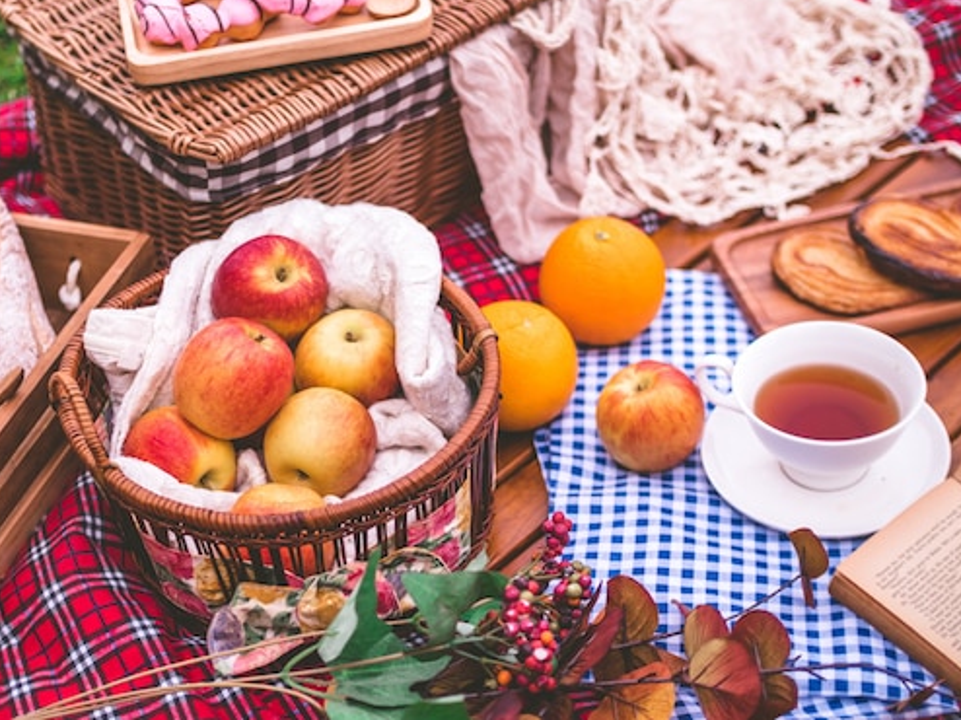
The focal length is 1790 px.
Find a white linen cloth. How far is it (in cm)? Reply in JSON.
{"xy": [683, 90], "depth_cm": 155.4}
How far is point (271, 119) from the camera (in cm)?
128.7
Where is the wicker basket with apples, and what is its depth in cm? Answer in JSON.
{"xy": [284, 425], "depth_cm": 112.1}
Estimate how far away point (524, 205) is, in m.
1.470
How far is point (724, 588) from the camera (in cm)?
116.0
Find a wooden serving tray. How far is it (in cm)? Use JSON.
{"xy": [279, 32], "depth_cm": 134.7}
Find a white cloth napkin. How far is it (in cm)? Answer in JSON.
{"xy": [355, 281], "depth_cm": 121.2}
